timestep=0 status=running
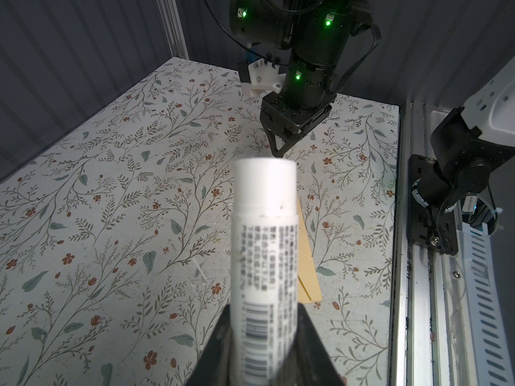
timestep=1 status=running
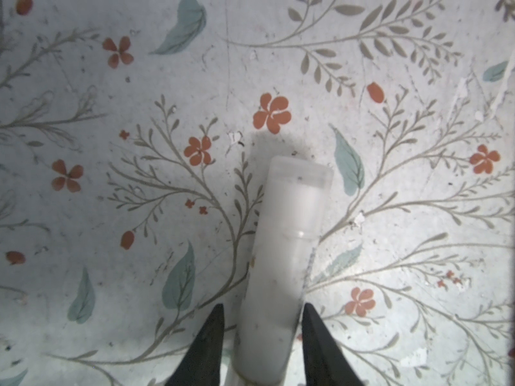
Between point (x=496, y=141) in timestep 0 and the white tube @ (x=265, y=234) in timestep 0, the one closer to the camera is the white tube @ (x=265, y=234) in timestep 0.
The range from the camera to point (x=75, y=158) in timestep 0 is 18.2 inches.
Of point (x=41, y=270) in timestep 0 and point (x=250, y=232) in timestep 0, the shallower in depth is point (x=250, y=232) in timestep 0.
